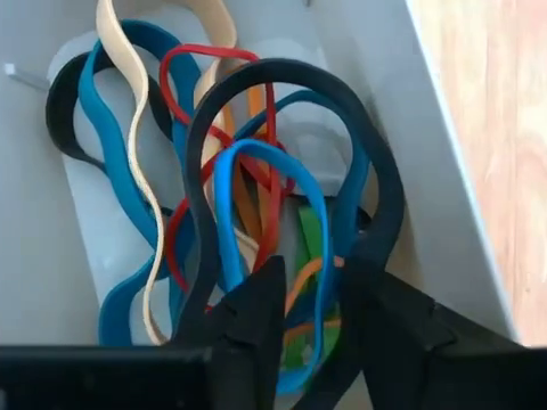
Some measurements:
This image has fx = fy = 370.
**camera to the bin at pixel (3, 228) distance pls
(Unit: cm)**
12.6 cm.

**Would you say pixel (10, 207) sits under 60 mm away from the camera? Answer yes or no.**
No.

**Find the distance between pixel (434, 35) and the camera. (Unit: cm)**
15.7 cm.

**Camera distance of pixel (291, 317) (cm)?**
12.0 cm.

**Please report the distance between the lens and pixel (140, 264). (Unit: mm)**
163 mm.

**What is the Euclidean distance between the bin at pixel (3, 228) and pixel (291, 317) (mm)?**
102 mm.

